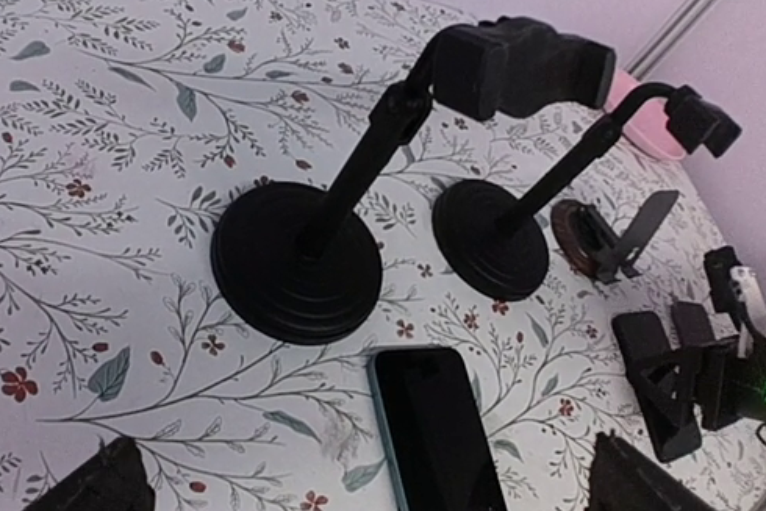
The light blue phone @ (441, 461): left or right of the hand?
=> right
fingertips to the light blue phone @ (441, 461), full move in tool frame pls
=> 4.4 cm right, 17.4 cm down and 13.2 cm forward
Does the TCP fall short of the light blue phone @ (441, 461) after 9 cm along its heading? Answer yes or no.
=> Yes
